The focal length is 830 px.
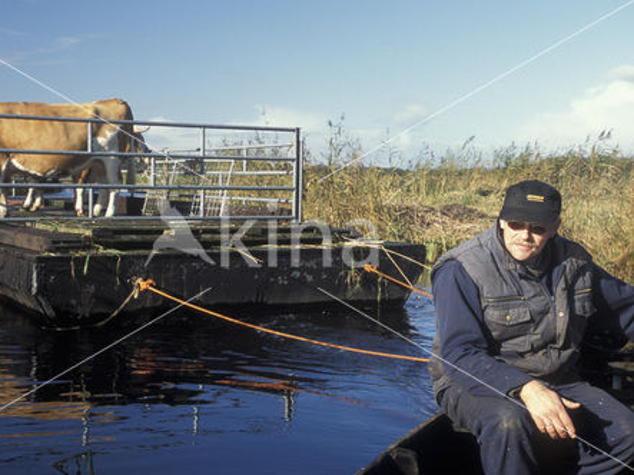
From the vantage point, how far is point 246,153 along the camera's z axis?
15.4 m

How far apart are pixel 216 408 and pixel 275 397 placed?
0.57 m

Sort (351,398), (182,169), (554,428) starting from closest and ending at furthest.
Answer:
1. (554,428)
2. (351,398)
3. (182,169)

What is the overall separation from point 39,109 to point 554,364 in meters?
11.3

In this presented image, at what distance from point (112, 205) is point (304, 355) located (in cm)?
507

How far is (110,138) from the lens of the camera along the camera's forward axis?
12607 mm

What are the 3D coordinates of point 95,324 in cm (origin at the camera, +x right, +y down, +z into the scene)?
(-234, 91, 862)

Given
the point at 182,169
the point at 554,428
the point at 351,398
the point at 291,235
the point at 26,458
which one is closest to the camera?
the point at 554,428

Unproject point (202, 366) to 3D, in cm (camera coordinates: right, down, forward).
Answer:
(-103, 117, 742)

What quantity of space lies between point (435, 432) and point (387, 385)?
288 cm

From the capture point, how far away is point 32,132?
1314cm

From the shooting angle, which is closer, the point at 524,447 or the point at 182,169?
the point at 524,447

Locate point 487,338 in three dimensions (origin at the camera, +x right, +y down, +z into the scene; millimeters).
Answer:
(826, 491, 4094)

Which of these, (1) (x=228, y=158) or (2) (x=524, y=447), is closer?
(2) (x=524, y=447)

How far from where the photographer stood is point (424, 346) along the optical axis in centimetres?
856

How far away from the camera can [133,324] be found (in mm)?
8950

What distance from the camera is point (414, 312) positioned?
34.6 ft

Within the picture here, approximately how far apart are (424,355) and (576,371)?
3.84 metres

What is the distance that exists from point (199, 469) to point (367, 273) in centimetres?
558

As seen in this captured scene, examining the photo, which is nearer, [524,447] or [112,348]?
[524,447]

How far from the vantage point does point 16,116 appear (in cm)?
956

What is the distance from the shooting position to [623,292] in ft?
14.3

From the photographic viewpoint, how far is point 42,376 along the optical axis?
6.86m
